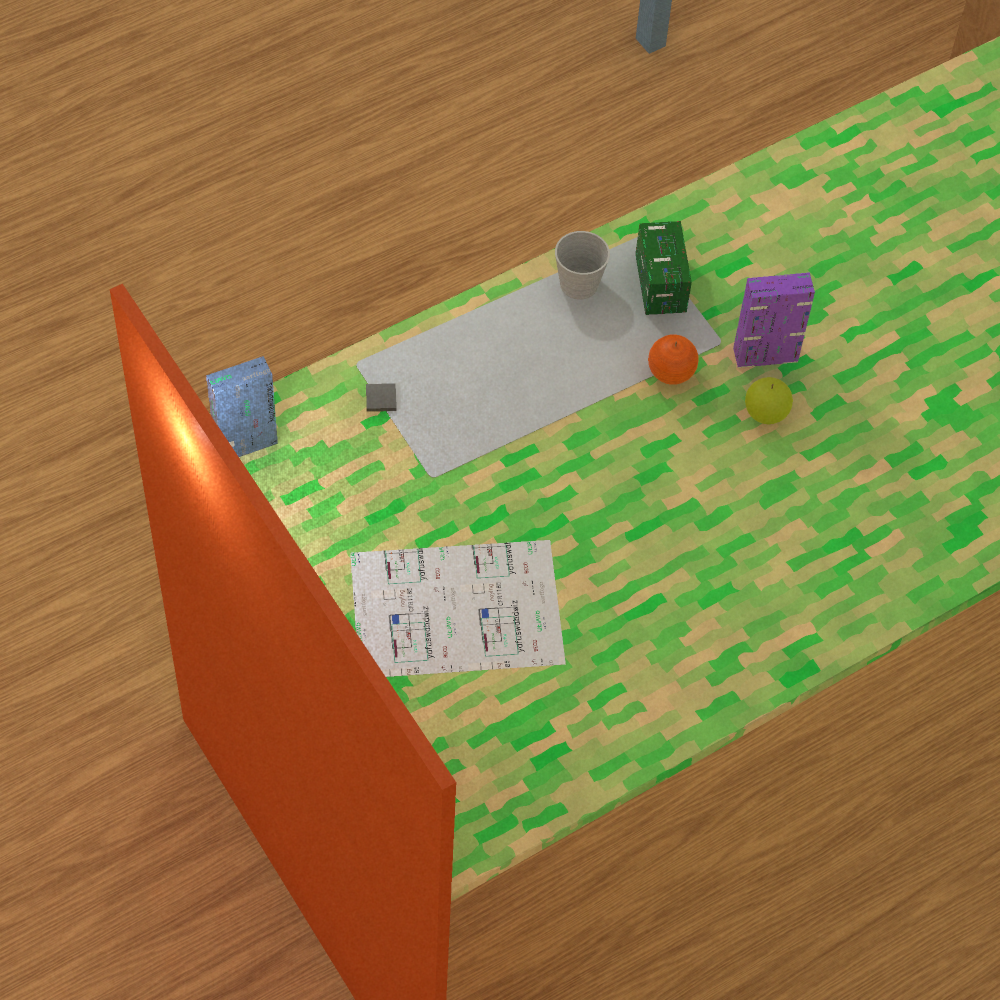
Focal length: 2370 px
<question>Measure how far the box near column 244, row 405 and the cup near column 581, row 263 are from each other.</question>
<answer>about 63 centimeters</answer>
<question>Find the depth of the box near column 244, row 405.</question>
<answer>about 347 centimeters</answer>
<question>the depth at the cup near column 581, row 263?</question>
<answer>about 377 centimeters</answer>
